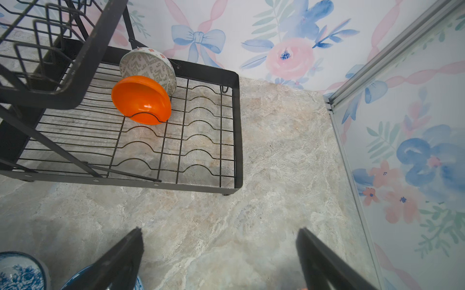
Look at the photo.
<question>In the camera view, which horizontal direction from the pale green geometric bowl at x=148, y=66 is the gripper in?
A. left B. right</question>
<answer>B</answer>
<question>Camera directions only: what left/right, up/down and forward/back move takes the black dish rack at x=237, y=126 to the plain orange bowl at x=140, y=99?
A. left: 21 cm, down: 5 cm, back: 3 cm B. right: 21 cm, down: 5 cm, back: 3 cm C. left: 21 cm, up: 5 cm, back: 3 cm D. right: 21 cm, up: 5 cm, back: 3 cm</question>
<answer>C</answer>
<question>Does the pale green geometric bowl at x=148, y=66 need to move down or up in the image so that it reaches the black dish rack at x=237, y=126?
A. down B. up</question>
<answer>A</answer>
